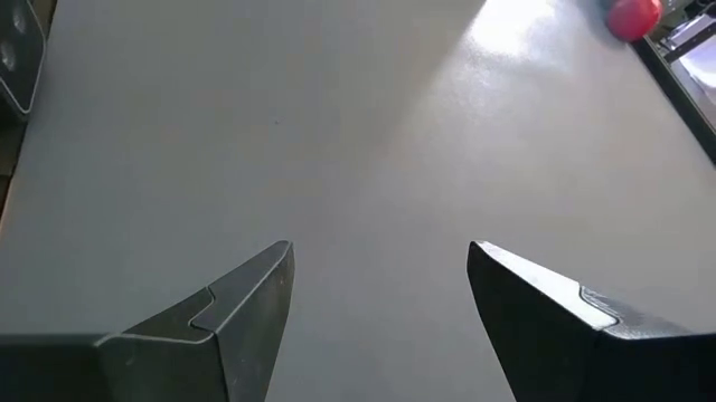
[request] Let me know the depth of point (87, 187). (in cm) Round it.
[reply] About 14 cm.
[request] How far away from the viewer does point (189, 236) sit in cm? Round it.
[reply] I'd say 15 cm.
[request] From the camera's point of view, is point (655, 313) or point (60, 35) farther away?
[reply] Point (655, 313) sits farther back.
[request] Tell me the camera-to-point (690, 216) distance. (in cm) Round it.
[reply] Maybe 37 cm.
